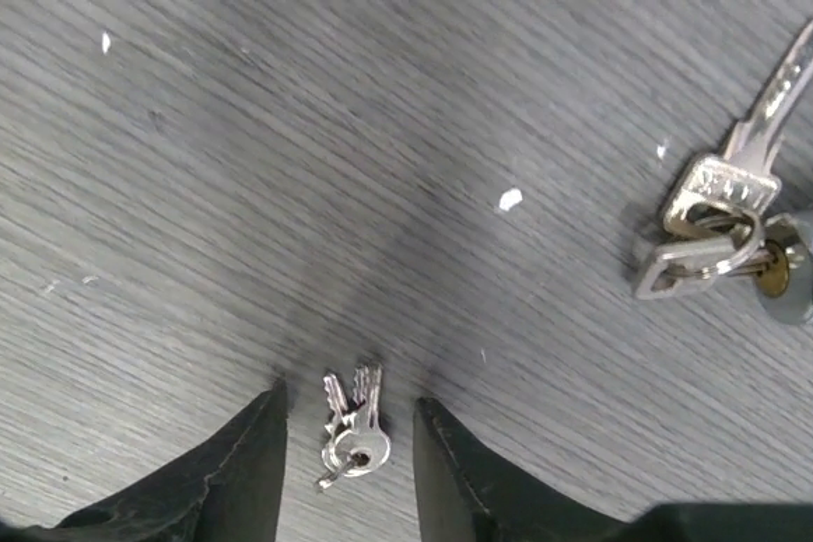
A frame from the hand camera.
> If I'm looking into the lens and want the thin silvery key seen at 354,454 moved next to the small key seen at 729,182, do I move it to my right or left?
left
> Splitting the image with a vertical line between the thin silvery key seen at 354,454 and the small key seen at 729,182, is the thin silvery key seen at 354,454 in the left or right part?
left
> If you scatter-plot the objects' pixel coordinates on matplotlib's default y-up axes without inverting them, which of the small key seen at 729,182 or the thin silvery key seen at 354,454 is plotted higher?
the thin silvery key
